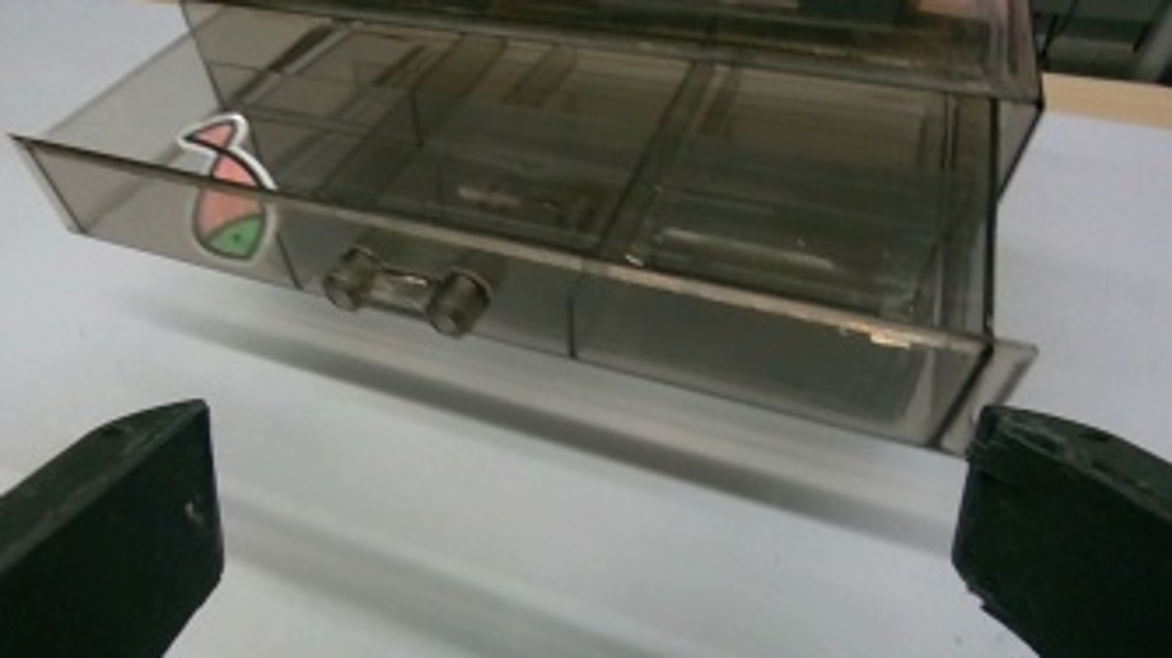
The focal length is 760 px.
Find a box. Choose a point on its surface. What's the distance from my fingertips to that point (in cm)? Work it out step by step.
Where the fingertips would meet: pixel (576, 421), depth ~ 11.2 cm
Box: pixel (439, 155), depth ~ 21.9 cm
Forward = object depth - fingertip depth = 21.9 - 11.2 = 10.7 cm
Right of the fingertips ~ -3.1 cm
Down from the fingertips ~ -7.0 cm
Straight-line distance = sqrt(forward**2 + right**2 + down**2) = sqrt(10.7**2 + (-3.1)**2 + (-7.0)**2) = 13.2 cm
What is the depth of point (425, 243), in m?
0.157
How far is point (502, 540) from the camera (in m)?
0.212
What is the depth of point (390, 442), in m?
0.239
